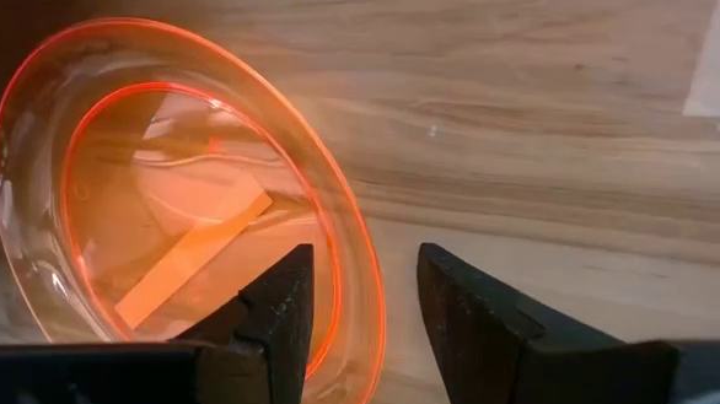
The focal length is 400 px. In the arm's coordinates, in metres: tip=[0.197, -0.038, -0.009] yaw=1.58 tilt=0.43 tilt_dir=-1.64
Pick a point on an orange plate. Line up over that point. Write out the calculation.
Orange plate: at (168, 216)
Spot straight below the gripper: (381, 250)
Gap right in the image: about -0.079 m
Gap up in the image: about -0.001 m
Image right, in the arm's axes = (cos(yaw), sin(yaw)) = (cos(1.58), sin(1.58)) = (-0.009, 1.000)
Image up, in the arm's axes = (-sin(yaw), cos(yaw)) = (-1.000, -0.009)
Move = gap right * image right + gap up * image up = -0.079 * (-0.009, 1.000) + (-0.001) * (-1.000, -0.009) = (0.002, -0.079) m
Target = tip + move = (0.197, -0.038) + (0.002, -0.079) = (0.199, -0.117) m
Distance to move = sqrt(0.002^2 + (-0.079)^2) = 0.079 m
Lined up before the move (within 0.02 m)? 0.079 >= 0.02, so no
